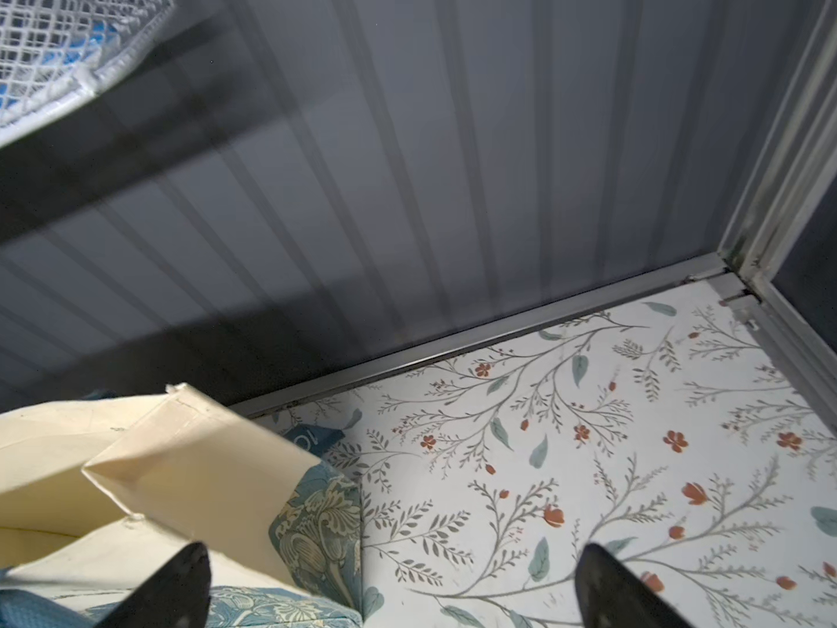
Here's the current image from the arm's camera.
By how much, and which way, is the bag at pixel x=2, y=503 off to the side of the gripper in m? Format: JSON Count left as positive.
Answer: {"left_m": 0.339}
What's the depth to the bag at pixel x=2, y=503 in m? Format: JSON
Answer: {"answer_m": 0.333}
